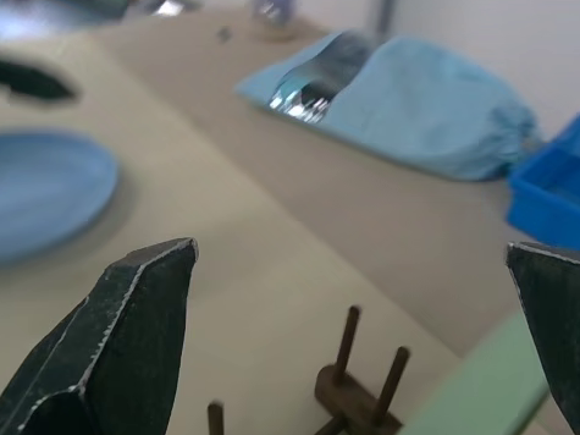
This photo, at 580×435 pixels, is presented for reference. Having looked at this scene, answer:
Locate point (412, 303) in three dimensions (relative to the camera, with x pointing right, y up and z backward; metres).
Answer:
(0.106, -0.075, -0.415)

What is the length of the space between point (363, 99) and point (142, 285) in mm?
569

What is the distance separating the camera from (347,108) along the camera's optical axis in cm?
59.8

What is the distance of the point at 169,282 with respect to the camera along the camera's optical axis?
8.6cm

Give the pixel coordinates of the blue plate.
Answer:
(5,183)

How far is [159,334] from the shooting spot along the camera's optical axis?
0.261 feet

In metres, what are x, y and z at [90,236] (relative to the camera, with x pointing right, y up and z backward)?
(-0.179, -0.017, -0.444)

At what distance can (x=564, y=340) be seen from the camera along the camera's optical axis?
0.080m

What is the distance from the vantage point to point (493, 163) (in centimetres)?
53.6

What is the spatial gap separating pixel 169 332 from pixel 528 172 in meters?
0.491

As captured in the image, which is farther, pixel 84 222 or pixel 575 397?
pixel 84 222

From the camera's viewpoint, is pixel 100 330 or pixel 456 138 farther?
pixel 456 138

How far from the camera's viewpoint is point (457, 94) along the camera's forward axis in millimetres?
598

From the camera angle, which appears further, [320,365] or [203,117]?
[203,117]

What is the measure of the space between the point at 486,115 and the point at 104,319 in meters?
0.564

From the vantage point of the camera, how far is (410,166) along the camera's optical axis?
1.928 ft

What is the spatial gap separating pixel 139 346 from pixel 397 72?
63.3cm

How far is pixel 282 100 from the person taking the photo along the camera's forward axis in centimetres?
61.0
